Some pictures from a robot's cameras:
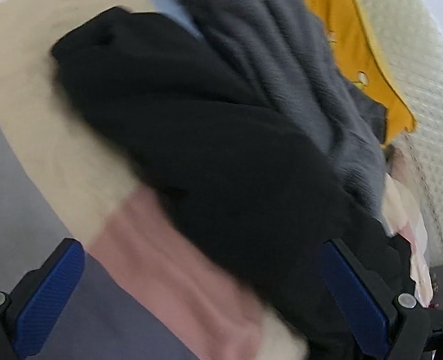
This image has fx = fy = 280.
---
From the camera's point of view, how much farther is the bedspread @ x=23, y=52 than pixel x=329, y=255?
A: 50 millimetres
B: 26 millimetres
A
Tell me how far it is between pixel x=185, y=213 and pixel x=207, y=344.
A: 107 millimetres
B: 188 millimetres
A
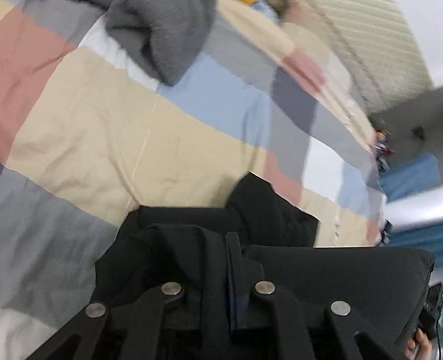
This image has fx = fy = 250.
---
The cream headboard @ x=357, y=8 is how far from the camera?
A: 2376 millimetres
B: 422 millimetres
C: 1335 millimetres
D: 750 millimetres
D
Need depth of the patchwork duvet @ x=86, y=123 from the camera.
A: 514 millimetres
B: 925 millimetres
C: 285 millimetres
C
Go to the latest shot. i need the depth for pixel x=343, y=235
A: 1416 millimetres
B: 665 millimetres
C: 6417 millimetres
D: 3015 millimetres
B
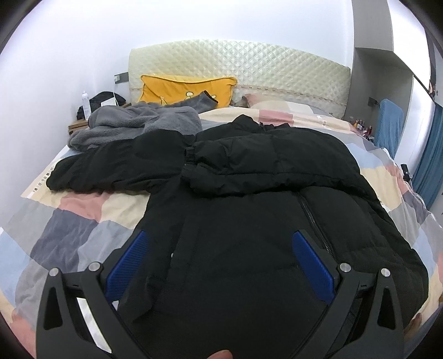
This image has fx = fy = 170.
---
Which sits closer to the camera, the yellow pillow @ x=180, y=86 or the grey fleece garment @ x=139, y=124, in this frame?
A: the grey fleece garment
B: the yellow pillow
A
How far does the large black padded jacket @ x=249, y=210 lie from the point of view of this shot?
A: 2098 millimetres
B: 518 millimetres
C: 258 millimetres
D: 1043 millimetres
C
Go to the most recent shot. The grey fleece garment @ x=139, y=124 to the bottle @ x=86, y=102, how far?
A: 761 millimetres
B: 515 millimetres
A
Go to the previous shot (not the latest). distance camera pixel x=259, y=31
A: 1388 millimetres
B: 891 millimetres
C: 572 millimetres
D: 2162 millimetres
C
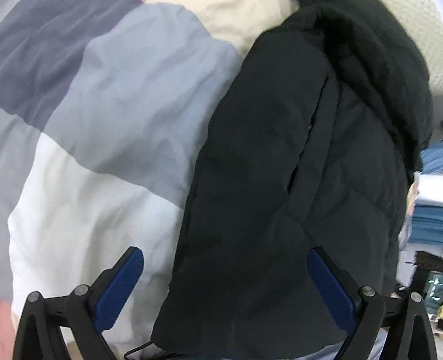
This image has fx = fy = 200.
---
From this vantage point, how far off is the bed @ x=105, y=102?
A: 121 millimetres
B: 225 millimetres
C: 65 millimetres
A
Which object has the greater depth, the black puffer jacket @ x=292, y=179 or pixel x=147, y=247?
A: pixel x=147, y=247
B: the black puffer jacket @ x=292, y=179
B
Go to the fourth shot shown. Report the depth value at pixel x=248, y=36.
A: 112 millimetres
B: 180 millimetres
B
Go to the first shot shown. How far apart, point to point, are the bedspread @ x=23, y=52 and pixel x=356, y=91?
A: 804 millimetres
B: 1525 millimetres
A
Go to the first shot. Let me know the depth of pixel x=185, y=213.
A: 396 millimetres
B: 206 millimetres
B
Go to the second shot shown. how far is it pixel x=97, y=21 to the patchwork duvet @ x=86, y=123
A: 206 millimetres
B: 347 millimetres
A
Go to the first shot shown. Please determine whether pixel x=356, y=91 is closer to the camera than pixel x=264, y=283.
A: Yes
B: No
B
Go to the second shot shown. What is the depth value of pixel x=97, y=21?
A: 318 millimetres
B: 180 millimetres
A
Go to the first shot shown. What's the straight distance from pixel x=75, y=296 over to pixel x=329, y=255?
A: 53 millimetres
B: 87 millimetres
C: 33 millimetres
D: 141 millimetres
D
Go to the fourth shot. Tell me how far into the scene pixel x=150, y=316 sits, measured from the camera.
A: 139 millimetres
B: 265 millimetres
A
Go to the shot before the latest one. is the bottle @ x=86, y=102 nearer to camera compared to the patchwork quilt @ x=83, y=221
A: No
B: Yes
A
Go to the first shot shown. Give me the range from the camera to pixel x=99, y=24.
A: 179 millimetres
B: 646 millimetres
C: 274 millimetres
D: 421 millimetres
A
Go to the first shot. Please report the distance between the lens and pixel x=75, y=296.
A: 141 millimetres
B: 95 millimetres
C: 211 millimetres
A
